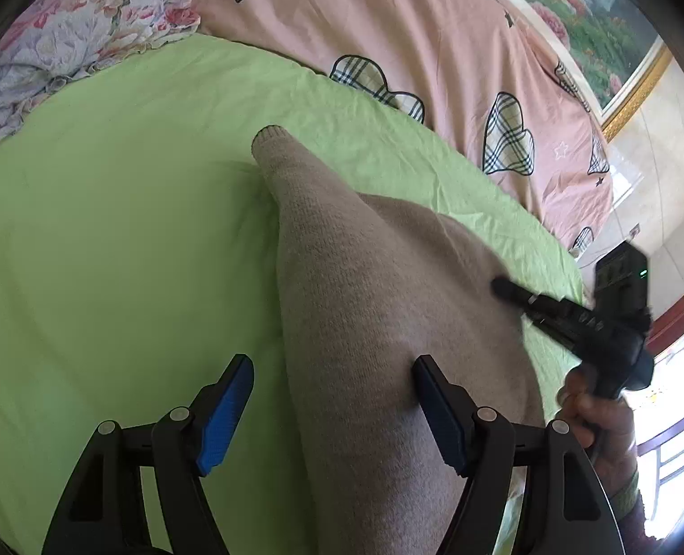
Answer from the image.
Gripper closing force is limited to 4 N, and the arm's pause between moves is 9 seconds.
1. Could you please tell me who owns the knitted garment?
The photo can't show that.
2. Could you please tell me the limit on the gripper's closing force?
The gripper's closing force is limited to 4 N.
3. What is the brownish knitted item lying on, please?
On the green sheet.
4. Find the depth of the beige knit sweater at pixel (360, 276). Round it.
13 cm
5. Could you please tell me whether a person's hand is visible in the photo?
Yes, a hand is visible at the right side of the photo.
